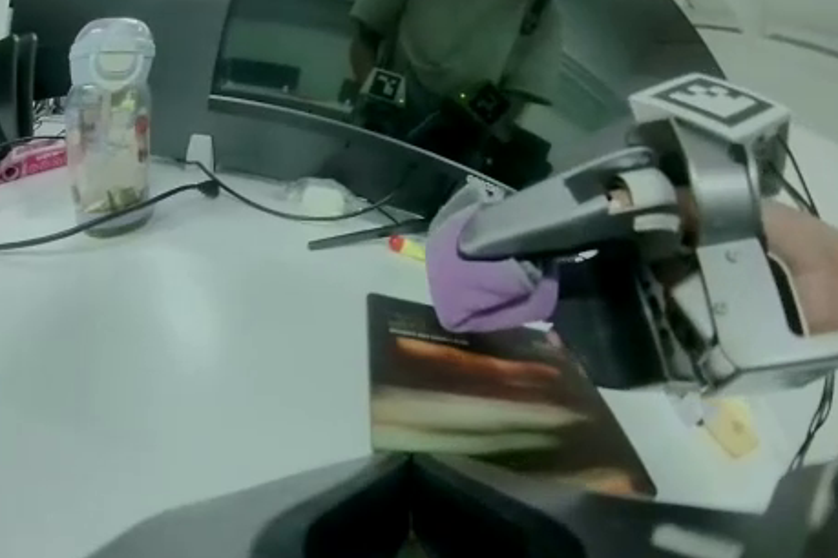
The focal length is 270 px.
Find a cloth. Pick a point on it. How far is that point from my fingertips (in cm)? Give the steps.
Where the fingertips would meet: pixel (422, 444), depth ~ 11.0 cm
Cloth: pixel (475, 294), depth ~ 14.0 cm
Ahead = object depth - fingertip depth = 14.0 - 11.0 = 3.0 cm
Right of the fingertips ~ 3.0 cm
Down from the fingertips ~ -6.6 cm
Straight-line distance = sqrt(ahead**2 + right**2 + down**2) = sqrt(3.0**2 + 3.0**2 + (-6.6)**2) = 7.8 cm
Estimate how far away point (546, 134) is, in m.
0.257
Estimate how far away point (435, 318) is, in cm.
24.1
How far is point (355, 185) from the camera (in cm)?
38.7
